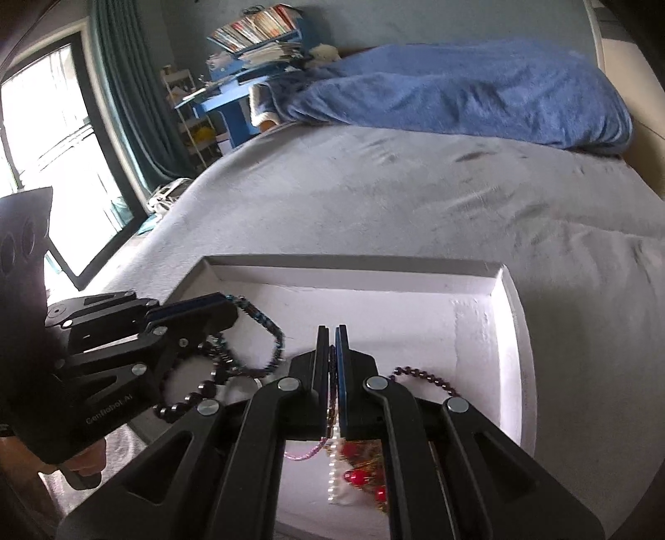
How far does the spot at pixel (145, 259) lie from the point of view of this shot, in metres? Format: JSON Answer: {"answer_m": 0.357}
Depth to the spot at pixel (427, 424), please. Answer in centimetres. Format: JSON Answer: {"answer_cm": 6.4}
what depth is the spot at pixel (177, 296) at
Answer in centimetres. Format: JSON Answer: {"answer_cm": 22.9}
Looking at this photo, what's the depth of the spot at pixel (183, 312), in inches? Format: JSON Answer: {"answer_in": 4.8}
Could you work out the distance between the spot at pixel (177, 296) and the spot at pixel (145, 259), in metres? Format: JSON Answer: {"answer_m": 0.211}
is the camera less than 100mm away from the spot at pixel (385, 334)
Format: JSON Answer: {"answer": false}
